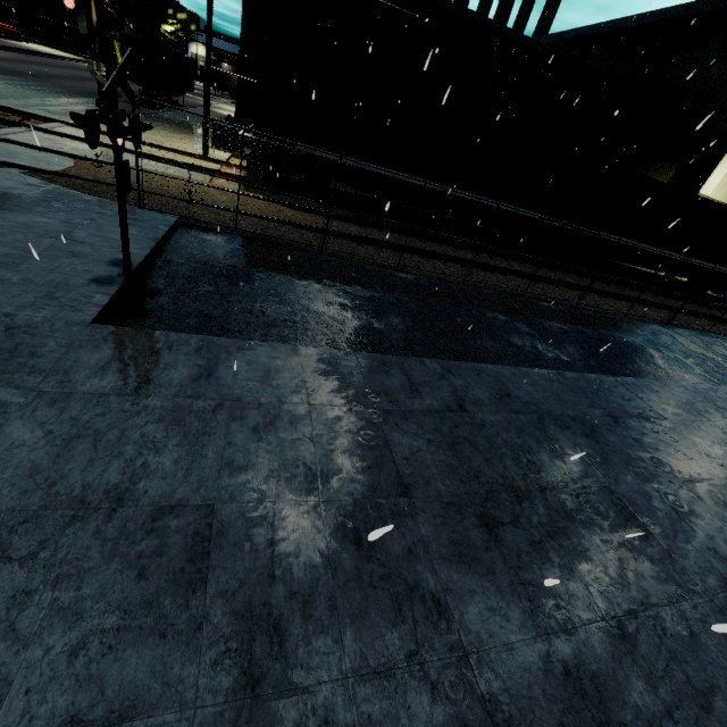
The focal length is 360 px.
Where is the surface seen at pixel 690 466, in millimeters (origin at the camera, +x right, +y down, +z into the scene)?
(4798, 1510, 5340)

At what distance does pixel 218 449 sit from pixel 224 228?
6.67 metres

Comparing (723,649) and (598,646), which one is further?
(723,649)

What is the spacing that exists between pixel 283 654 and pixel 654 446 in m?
5.93

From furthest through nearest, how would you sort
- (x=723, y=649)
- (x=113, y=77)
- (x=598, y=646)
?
(x=113, y=77), (x=723, y=649), (x=598, y=646)

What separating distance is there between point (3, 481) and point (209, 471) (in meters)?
1.39

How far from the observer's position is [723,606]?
3459 mm

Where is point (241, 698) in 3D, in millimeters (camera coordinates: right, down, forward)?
(-690, 1891, 2055)

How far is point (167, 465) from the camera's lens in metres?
3.11

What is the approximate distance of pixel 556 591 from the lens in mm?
3117

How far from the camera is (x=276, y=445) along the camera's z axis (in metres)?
3.59

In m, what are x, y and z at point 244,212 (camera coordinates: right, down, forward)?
(-3.03, -3.84, 9.27)

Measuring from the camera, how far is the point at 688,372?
10188mm

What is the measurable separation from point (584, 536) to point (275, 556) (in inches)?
121

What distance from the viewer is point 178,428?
3.45 metres

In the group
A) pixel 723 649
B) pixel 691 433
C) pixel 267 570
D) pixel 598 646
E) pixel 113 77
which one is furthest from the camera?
pixel 691 433

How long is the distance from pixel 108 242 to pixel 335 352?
4.50m

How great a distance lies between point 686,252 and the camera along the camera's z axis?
1772 centimetres

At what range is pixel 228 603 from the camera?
241 cm

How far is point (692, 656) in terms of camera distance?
2971mm

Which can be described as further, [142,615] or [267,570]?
[267,570]

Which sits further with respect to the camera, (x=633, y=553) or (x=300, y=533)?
(x=633, y=553)

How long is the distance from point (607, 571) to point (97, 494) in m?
4.47
